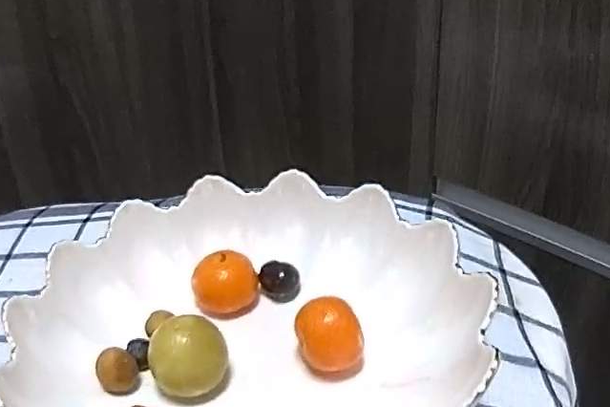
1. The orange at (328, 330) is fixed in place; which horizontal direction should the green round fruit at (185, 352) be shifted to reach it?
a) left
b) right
b) right
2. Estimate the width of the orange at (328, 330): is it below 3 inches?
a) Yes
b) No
a) Yes
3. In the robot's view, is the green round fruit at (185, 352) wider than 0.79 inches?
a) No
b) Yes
b) Yes
